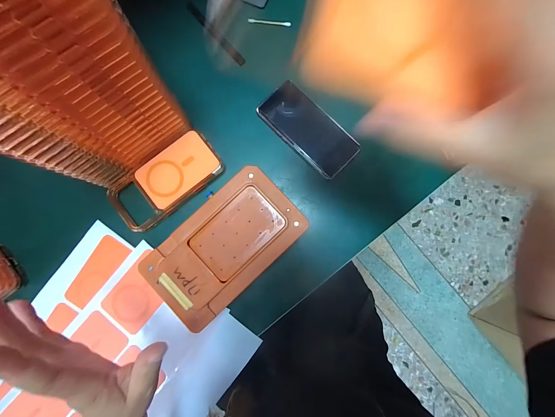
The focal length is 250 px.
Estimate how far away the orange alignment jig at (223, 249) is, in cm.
30.8
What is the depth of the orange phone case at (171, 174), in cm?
36.3
